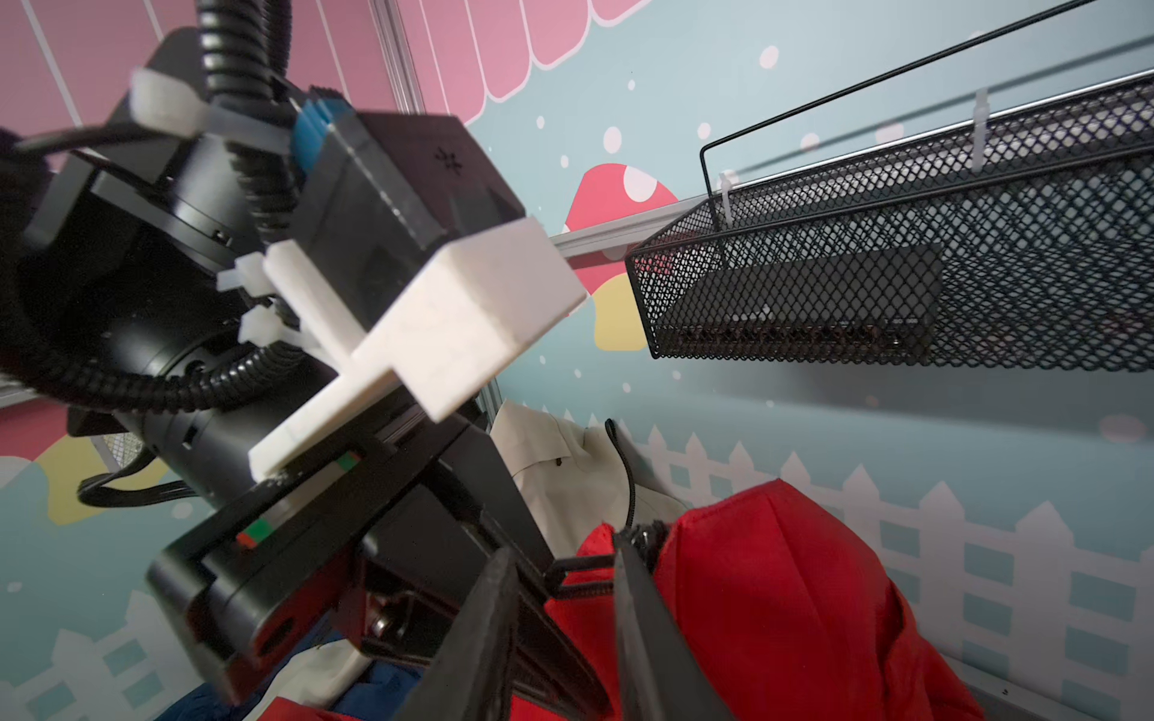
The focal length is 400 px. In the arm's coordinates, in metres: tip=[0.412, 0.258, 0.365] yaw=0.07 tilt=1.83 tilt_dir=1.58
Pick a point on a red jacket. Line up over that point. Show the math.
Red jacket: at (791, 611)
Spot straight below the gripper: (569, 579)
Error right in the picture ≈ 0.060 m
Error up in the picture ≈ 0.024 m (measured in the arm's xy plane; from this camera angle, the point appears below the landing spot)
Picture right, in the arm's axes = (cos(yaw), sin(yaw)) = (cos(0.07), sin(0.07)) = (0.998, 0.070)
Picture up, in the arm's axes = (-sin(yaw), cos(yaw)) = (-0.070, 0.998)
Move = error right × picture right + error up × picture up = 0.060 × (0.998, 0.070) + 0.024 × (-0.070, 0.998) = (0.058, 0.028) m
Target = tip + move = (0.412, 0.258) + (0.058, 0.028) = (0.470, 0.286) m
Distance to move = √(0.058² + 0.028²) = 0.064 m
Lined up before the move (within 0.02 m)? 0.064 ≥ 0.02, so no
